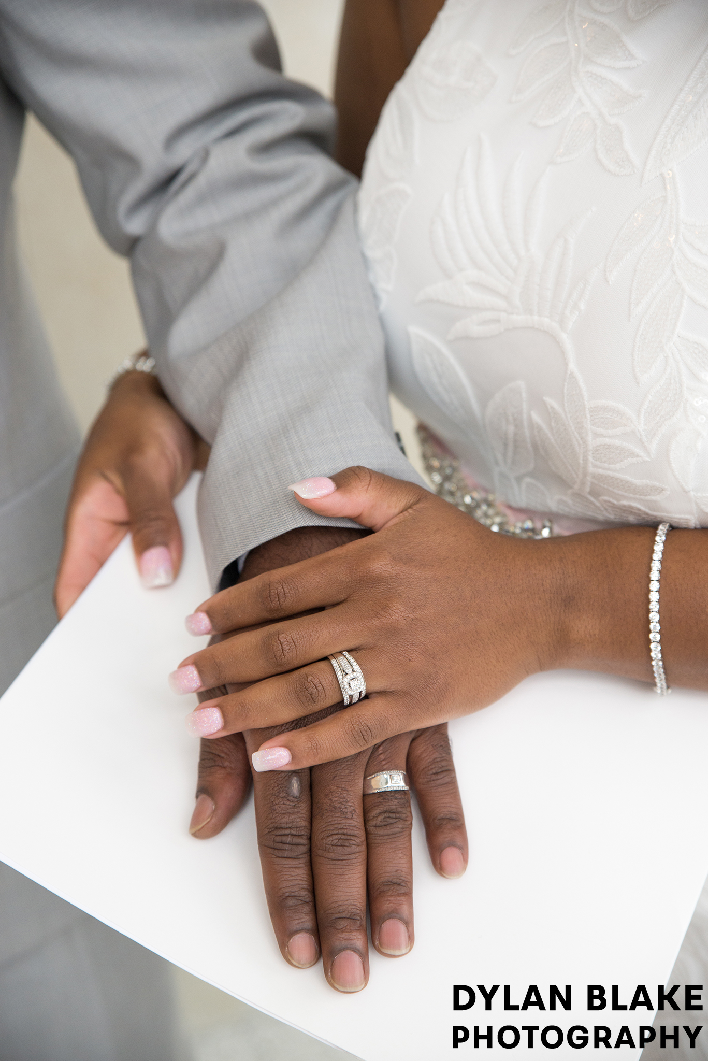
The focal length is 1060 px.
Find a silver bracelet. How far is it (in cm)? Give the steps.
Position in the image: (655, 610)
Endpoints: (659, 695), (661, 523)
Span in pixels = √((661 − 659)² + (695 − 523)²) = 172 px
True span ≈ 6.2 cm
Distance from the camera = focal length × true span ÷ span in pixels = 1060 × 6.2 ÷ 172 = 38.2 cm
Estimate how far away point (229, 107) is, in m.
0.479
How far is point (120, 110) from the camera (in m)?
0.462
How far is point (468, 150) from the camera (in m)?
0.405
